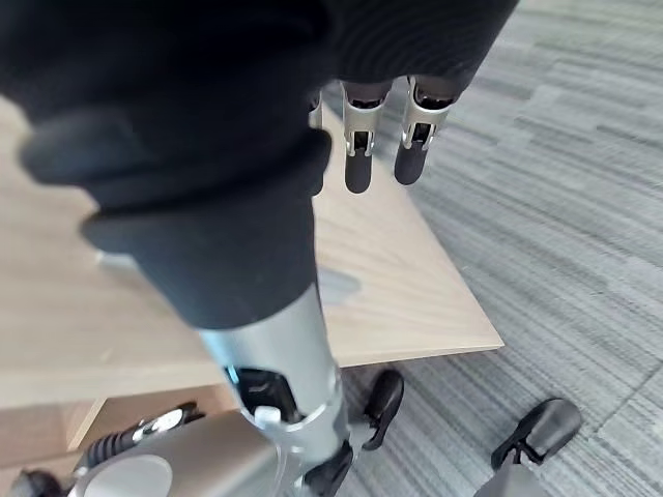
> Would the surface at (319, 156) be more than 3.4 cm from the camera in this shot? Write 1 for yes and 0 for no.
1
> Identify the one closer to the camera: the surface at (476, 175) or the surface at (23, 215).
The surface at (23, 215).
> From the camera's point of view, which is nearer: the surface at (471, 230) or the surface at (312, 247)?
The surface at (312, 247).
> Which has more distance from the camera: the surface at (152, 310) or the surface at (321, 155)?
The surface at (152, 310).
